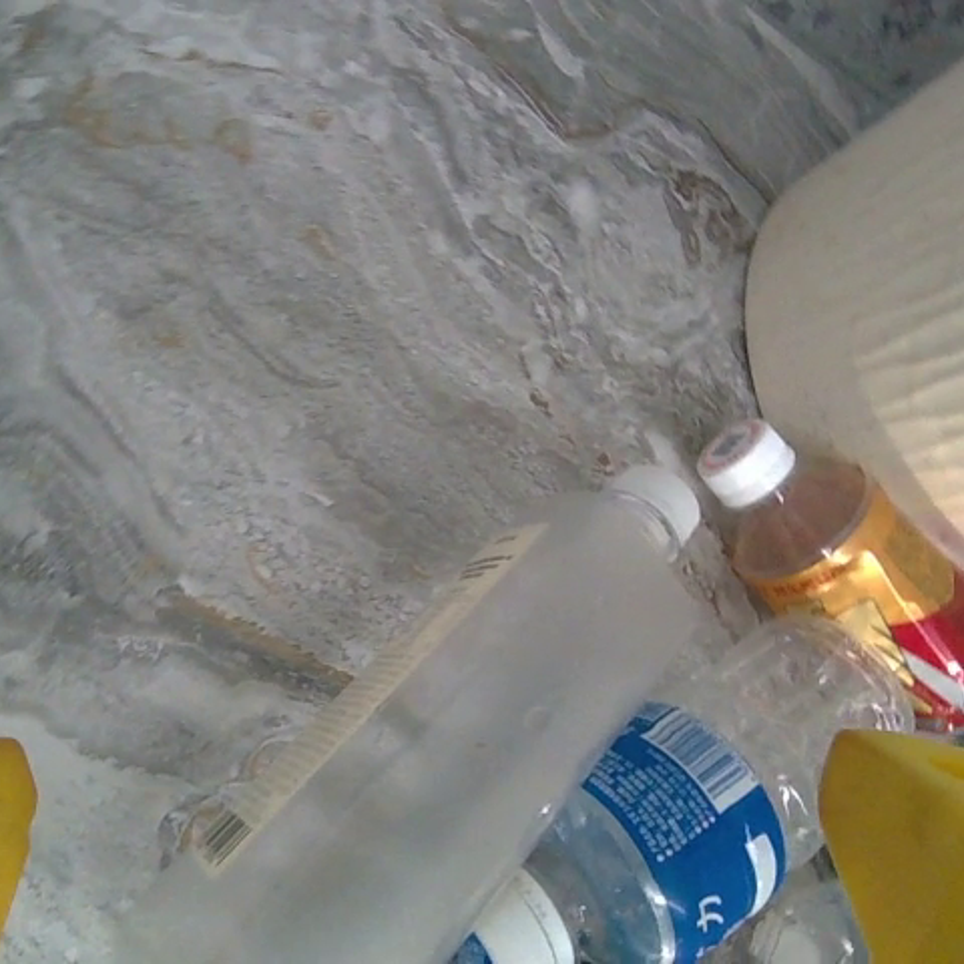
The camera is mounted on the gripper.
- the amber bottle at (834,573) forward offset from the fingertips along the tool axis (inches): 6
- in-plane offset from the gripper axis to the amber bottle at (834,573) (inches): right 6 and down 3
